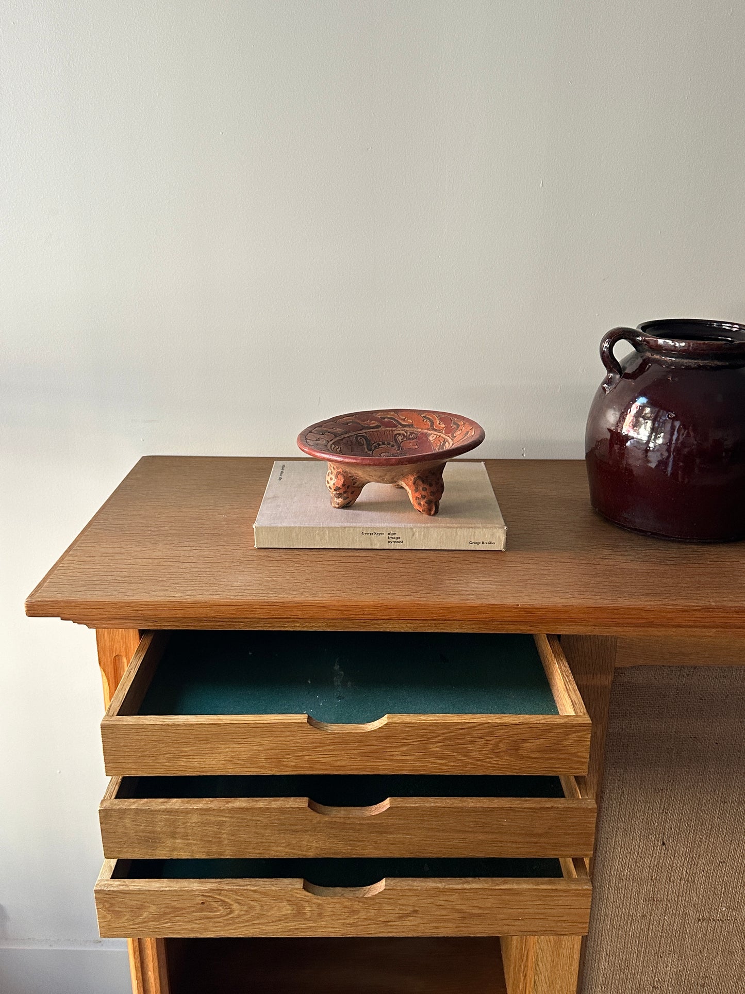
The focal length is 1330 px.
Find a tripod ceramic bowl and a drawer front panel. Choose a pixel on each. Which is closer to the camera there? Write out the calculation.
Tripod ceramic bowl: pixel (391, 451), depth ~ 146.9 cm
Drawer front panel: pixel (346, 825), depth ~ 127.0 cm
Compare the depths: 127.0 < 146.9
Closer to the camera: drawer front panel
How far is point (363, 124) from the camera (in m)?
1.56
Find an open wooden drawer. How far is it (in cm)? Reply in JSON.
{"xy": [342, 898], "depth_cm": 129.1}
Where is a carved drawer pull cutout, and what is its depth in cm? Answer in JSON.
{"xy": [349, 810], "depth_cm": 127.9}
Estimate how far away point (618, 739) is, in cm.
147.2
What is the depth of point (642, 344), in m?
1.40
